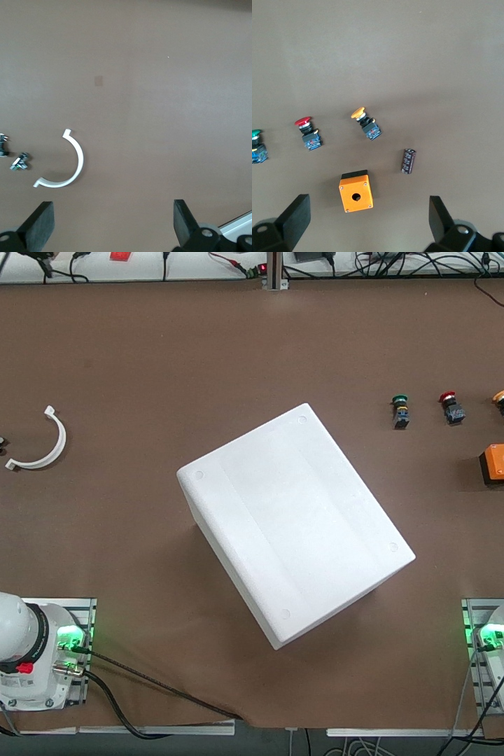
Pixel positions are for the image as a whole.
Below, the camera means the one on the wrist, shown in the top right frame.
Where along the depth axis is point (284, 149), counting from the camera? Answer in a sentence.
I'd say 0.529 m.
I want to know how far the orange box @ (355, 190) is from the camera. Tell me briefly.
Maybe 0.500 m.
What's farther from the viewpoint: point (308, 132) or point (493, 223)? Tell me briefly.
point (493, 223)
